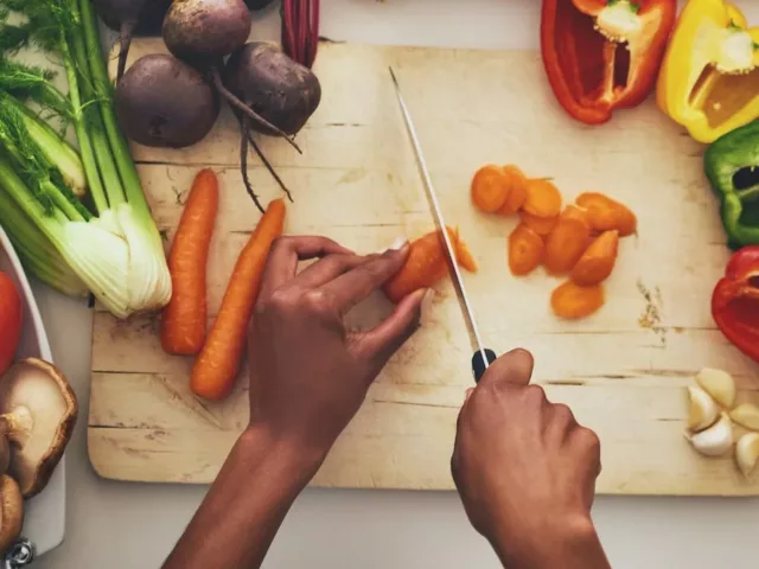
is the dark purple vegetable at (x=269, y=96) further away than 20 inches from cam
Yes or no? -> yes
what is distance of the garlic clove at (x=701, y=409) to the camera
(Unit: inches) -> 34.2 inches
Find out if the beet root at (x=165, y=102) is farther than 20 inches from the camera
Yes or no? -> yes
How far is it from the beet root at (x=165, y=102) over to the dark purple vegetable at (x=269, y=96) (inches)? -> 2.7 inches
